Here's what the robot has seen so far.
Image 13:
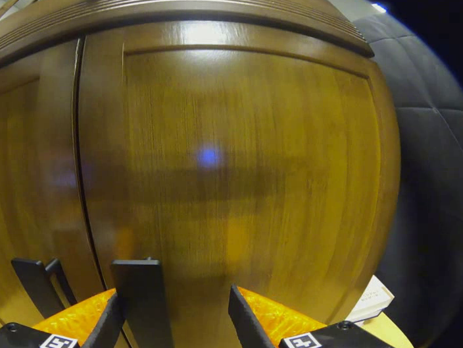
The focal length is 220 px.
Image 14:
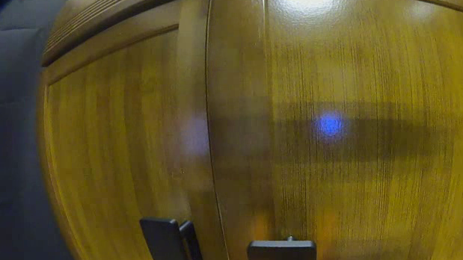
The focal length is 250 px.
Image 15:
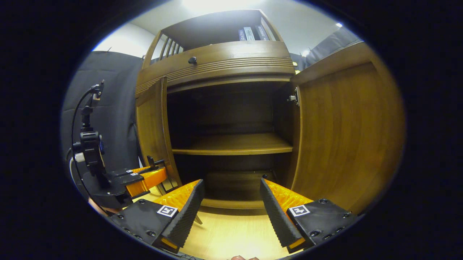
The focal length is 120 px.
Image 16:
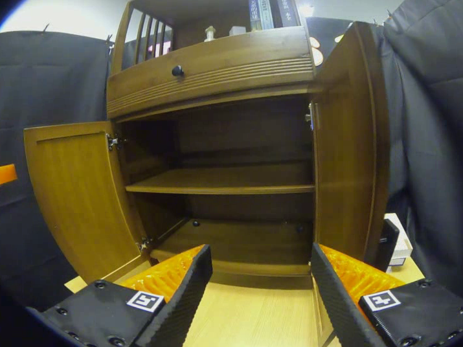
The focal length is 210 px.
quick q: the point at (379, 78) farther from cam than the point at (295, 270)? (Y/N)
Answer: N.
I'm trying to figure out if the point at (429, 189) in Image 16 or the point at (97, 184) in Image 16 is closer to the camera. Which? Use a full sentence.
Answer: Looking at the point at (429, 189) in Image 16 and the point at (97, 184) in Image 16, what sits nearer the lens is the point at (97, 184) in Image 16.
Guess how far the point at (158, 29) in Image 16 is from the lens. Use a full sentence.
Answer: The point at (158, 29) in Image 16 has a depth from the camera of 0.683 m.
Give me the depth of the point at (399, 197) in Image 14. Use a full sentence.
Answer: The point at (399, 197) in Image 14 sits 0.115 m from the camera.
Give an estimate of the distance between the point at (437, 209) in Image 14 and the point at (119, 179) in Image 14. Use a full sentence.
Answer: The actual distance between the point at (437, 209) in Image 14 and the point at (119, 179) in Image 14 is close to 0.246 m.
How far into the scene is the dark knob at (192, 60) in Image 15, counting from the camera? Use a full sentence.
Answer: The range from the camera to the dark knob at (192, 60) in Image 15 is 0.254 m.
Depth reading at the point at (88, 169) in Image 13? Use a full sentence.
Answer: The camera sees the point at (88, 169) in Image 13 at a depth of 0.115 m.
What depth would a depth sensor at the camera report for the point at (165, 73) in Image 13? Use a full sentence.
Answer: The estimated depth of the point at (165, 73) in Image 13 from the camera is 0.120 m.
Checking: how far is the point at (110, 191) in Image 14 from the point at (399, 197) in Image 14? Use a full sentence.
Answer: A string stretched from the point at (110, 191) in Image 14 to the point at (399, 197) in Image 14 would measure 0.231 m.
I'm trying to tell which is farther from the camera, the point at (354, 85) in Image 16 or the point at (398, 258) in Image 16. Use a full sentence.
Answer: For the point at (354, 85) in Image 16 versus the point at (398, 258) in Image 16, the deeper object is the point at (398, 258) in Image 16.
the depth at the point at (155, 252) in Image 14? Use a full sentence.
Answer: The distance between the lens and the point at (155, 252) in Image 14 is 0.147 m.
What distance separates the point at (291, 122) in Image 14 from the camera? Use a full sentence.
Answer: The depth of the point at (291, 122) in Image 14 is 0.138 m.
